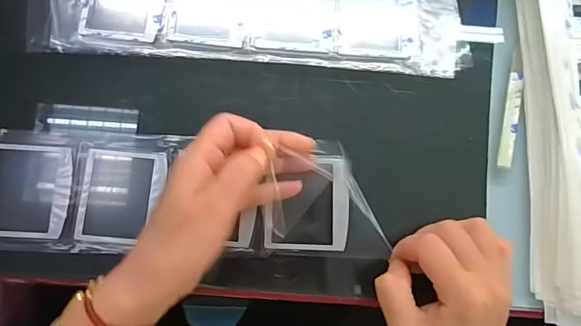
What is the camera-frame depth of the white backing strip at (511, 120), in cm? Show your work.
Opposite edges: (518, 72), (503, 170)
Physical size parallel to the image plane ≈ 7.7 cm
Size in the image = sqrt((518 - 503)^2 + (170 - 72)^2) = 99 px
Focal length ≈ 420 px
Distance from the camera = focal length * physical size / size in the image = 420 * 7.7 / 99 = 32.7 cm
